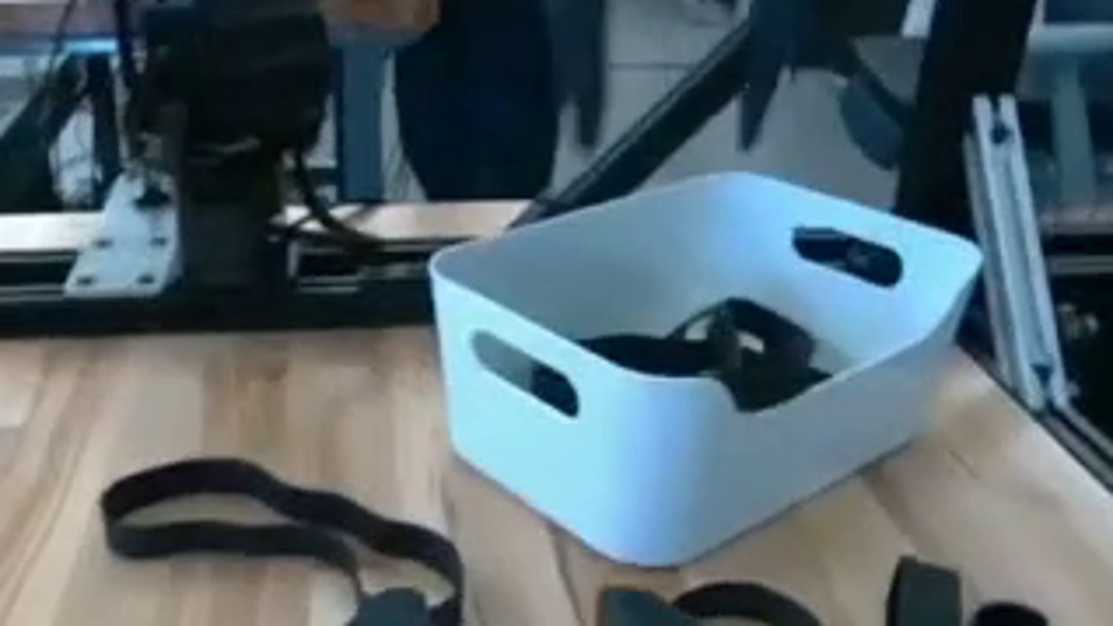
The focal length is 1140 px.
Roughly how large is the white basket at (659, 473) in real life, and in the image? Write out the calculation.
Real size ≈ 21.4 cm
Opposite edges: (454, 437), (968, 288)
Apparent size = sqrt((968 - 454)^2 + (437 - 288)^2) = 535 px
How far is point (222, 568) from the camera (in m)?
0.41
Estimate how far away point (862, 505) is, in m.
0.44
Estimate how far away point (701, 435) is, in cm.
37.3
